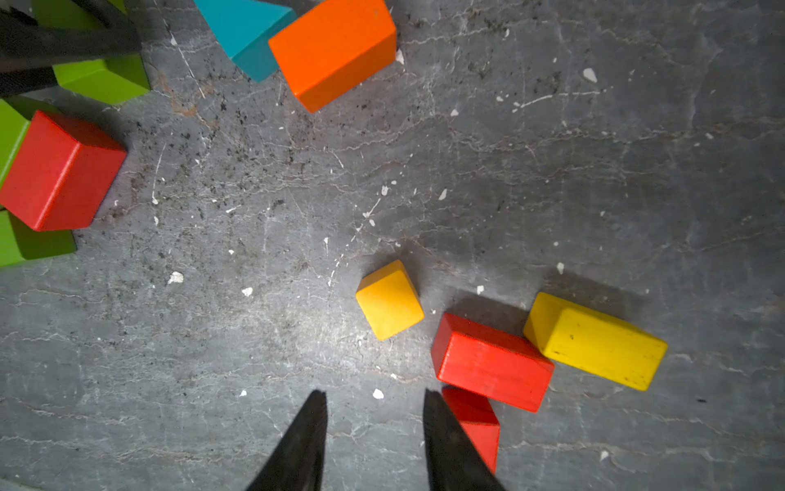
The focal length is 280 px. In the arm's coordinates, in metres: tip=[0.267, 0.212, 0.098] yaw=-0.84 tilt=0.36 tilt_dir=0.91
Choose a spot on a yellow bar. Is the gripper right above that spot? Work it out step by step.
Yellow bar: pixel (595, 340)
Where the gripper would land: (390, 330)
Error right in the picture ~ 0.112 m
Error up in the picture ~ -0.002 m
Picture right, in the arm's axes = (cos(yaw), sin(yaw)) = (cos(-0.84), sin(-0.84)) = (0.667, -0.745)
Picture up, in the arm's axes = (-sin(yaw), cos(yaw)) = (0.745, 0.667)
Move = error right * picture right + error up * picture up = 0.112 * (0.667, -0.745) + (-0.002) * (0.745, 0.667) = (0.073, -0.085) m
Goal = tip + move = (0.267, 0.212) + (0.073, -0.085) = (0.340, 0.127) m
Length of the move = sqrt(0.073**2 + (-0.085)**2) = 0.112 m
Lined up (within 0.02 m)? 0.112 >= 0.02, so no
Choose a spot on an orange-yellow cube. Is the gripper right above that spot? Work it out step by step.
Orange-yellow cube: pixel (389, 300)
Where the gripper would land: (390, 330)
Error right in the picture ~ -0.001 m
Error up in the picture ~ 0.017 m
Picture right, in the arm's axes = (cos(yaw), sin(yaw)) = (cos(-0.84), sin(-0.84)) = (0.667, -0.745)
Picture up, in the arm's axes = (-sin(yaw), cos(yaw)) = (0.745, 0.667)
Move = error right * picture right + error up * picture up = -0.001 * (0.667, -0.745) + 0.017 * (0.745, 0.667) = (0.012, 0.012) m
Goal = tip + move = (0.267, 0.212) + (0.012, 0.012) = (0.279, 0.224) m
Length of the move = sqrt(0.012**2 + 0.012**2) = 0.017 m
Lined up (within 0.02 m)? 0.017 < 0.02, so yes
